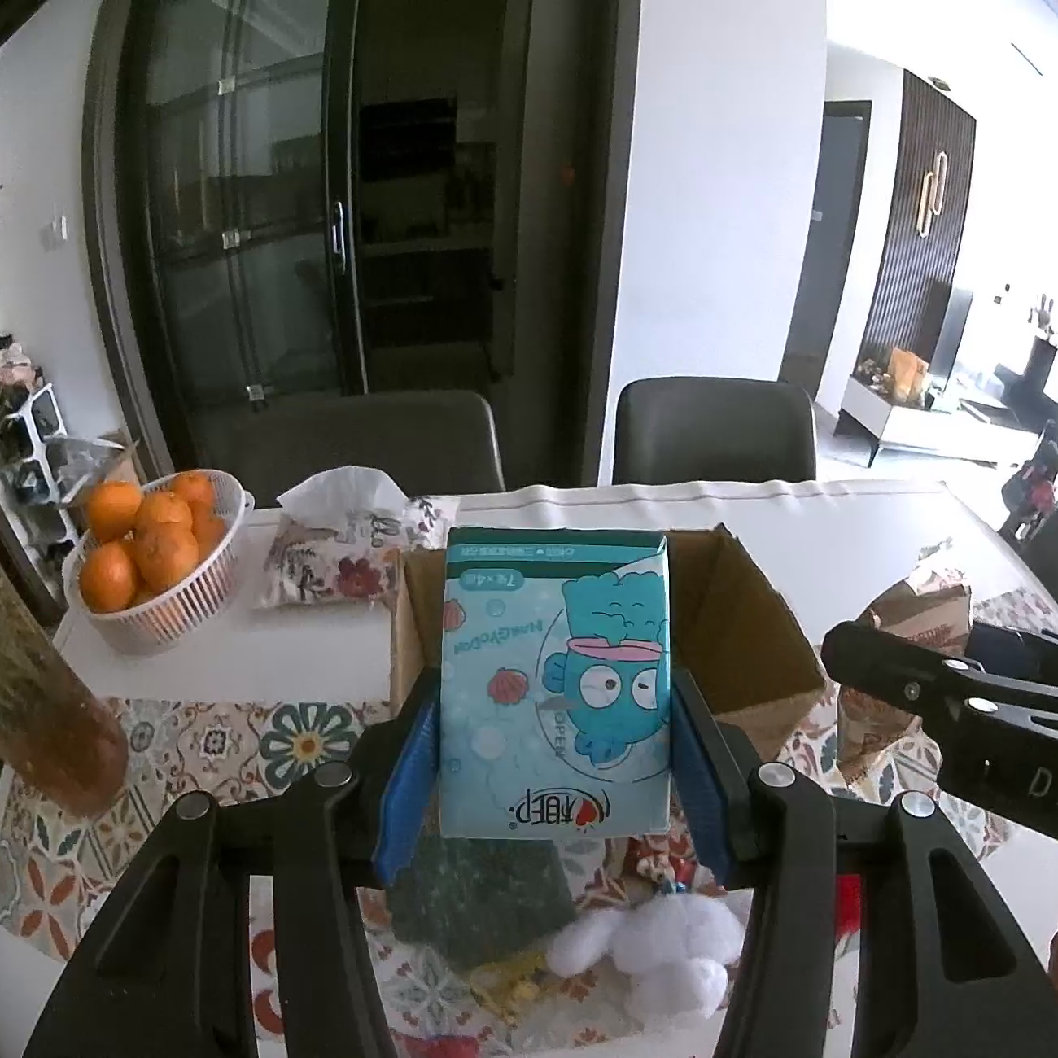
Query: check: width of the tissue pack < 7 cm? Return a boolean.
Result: true
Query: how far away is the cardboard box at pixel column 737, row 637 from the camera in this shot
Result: approximately 34.2 cm
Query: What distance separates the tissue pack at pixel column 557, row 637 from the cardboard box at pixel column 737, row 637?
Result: approximately 27.5 cm
